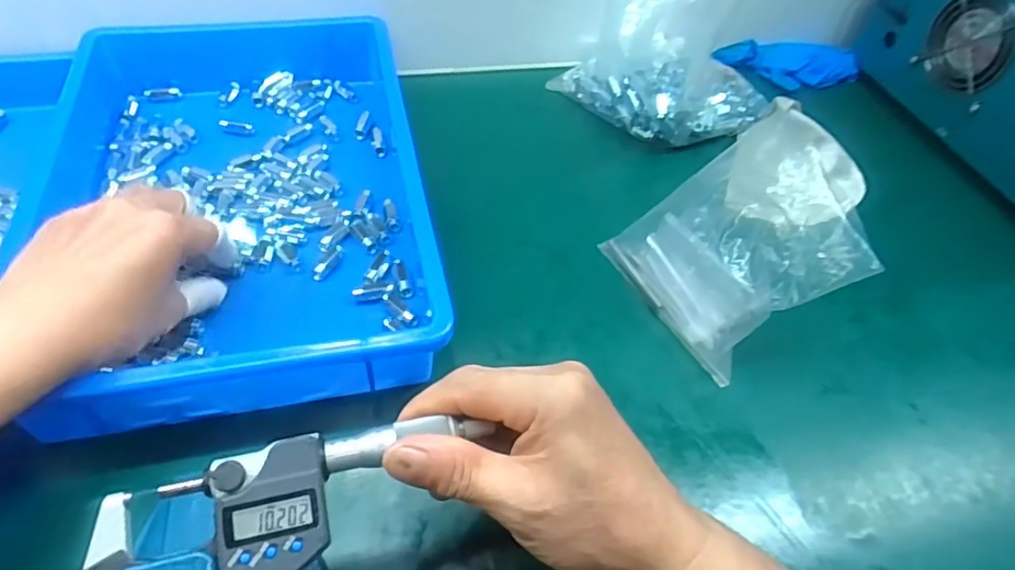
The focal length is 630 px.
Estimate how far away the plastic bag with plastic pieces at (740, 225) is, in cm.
41.9
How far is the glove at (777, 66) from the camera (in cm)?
66.7
